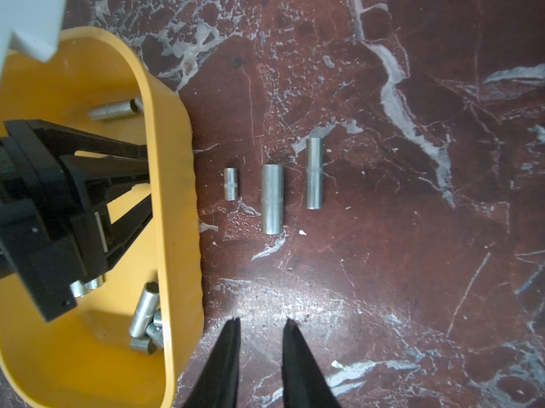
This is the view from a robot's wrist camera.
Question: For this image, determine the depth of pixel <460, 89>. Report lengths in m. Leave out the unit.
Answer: 0.152

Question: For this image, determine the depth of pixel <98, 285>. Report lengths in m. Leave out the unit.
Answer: 0.215

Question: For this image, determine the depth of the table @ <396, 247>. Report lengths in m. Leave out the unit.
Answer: 0.169

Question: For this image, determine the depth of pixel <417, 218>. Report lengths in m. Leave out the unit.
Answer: 0.165

